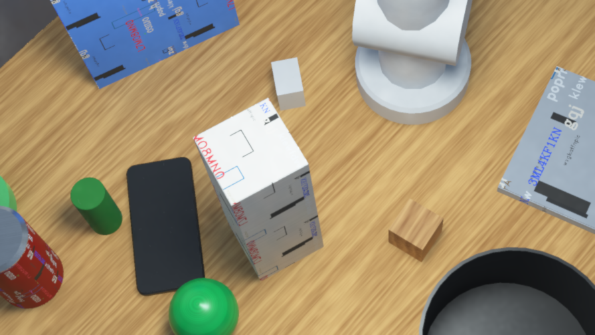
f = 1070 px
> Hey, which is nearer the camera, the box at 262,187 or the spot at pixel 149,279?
box at 262,187
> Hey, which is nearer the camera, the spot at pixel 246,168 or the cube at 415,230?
spot at pixel 246,168
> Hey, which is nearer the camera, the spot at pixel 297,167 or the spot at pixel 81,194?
spot at pixel 297,167
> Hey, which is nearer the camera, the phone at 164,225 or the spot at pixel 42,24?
phone at 164,225
